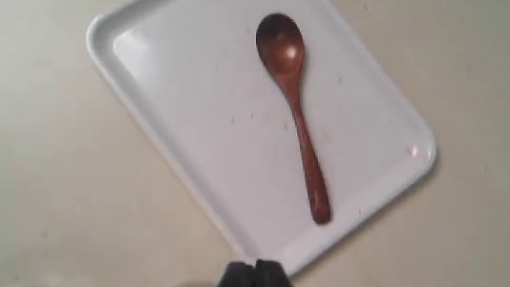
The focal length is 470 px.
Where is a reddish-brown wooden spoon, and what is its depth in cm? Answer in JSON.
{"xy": [296, 114], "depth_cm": 38.2}
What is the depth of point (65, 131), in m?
0.364
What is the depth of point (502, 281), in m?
0.387
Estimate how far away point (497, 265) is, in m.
0.388
